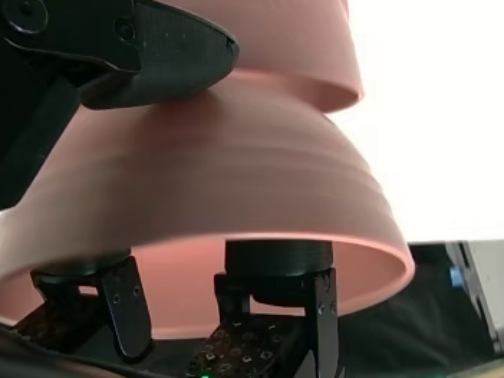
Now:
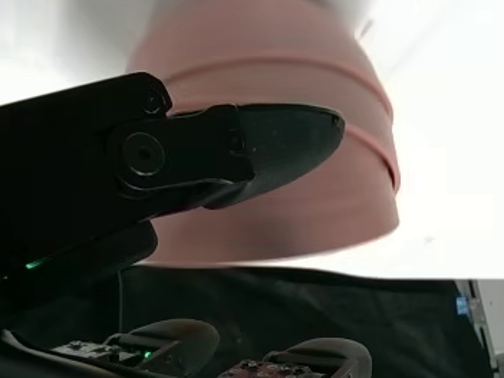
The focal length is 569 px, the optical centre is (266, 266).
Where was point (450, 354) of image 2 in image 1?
[447, 326]
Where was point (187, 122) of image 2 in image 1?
on the gripper
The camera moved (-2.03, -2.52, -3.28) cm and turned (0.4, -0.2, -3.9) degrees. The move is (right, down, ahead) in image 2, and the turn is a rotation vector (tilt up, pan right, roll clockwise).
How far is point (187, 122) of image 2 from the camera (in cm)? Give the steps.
In image 1: it moves with the camera, so can't triangulate
Depth by eye ~ 9.7 cm
